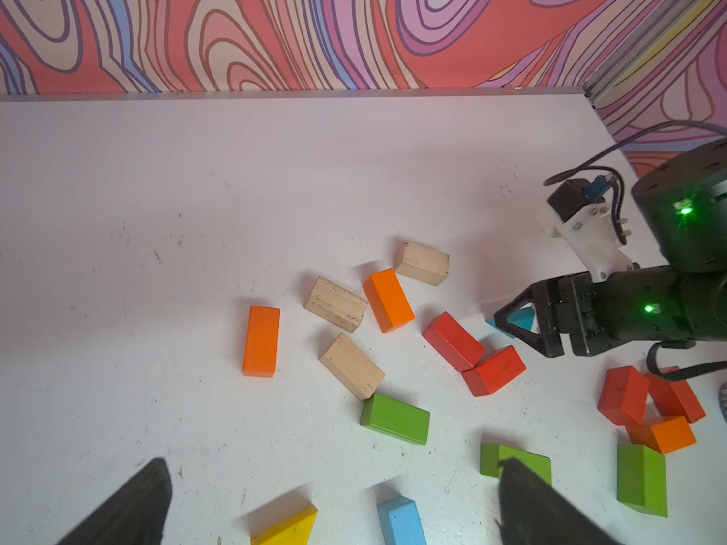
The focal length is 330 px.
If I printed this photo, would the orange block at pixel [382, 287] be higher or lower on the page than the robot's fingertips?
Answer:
higher
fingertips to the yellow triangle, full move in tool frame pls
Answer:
left: 4.0 cm, down: 20.0 cm, forward: 8.8 cm
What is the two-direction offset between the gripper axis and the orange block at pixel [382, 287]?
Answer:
right: 5.9 cm, down: 7.7 cm
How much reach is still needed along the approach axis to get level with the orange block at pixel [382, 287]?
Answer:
26.7 cm
